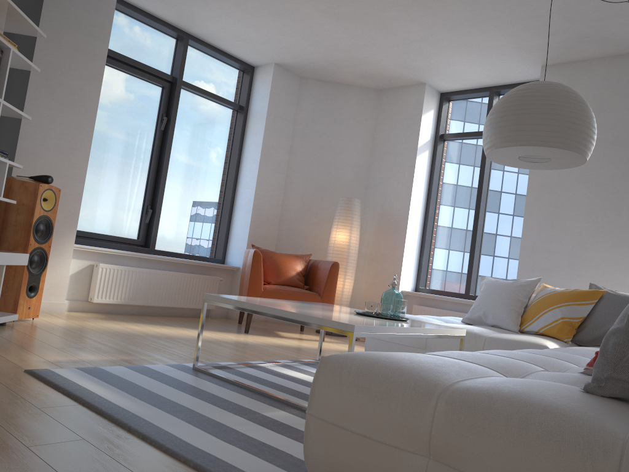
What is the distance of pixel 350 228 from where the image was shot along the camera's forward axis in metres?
6.07

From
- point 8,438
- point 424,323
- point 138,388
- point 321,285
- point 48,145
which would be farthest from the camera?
point 321,285

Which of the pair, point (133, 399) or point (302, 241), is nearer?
point (133, 399)

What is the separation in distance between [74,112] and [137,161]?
1044mm

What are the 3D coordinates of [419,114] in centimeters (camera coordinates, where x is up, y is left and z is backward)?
(140, -121, -628)

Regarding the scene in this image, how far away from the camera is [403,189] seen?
6278 millimetres

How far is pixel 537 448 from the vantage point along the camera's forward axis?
1179mm

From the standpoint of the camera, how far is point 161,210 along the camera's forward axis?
5873 mm

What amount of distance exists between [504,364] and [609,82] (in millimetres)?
4145

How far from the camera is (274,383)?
302 cm

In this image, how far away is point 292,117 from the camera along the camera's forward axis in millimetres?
6607

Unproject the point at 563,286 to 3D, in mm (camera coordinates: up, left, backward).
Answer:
(-463, -2276, -4977)

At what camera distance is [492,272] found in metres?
5.92

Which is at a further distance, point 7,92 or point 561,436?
point 7,92

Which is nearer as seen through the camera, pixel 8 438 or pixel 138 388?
pixel 8 438

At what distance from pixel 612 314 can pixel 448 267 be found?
2.67 metres

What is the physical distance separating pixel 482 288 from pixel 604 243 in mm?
1336

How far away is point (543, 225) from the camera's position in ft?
17.0

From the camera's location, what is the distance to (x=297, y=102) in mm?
6646

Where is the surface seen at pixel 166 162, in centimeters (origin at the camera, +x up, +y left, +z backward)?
(77, 156, -574)

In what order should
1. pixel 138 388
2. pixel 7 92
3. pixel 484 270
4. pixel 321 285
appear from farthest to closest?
pixel 484 270, pixel 321 285, pixel 7 92, pixel 138 388

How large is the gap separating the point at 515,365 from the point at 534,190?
3.81 meters

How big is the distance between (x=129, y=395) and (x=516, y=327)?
279cm
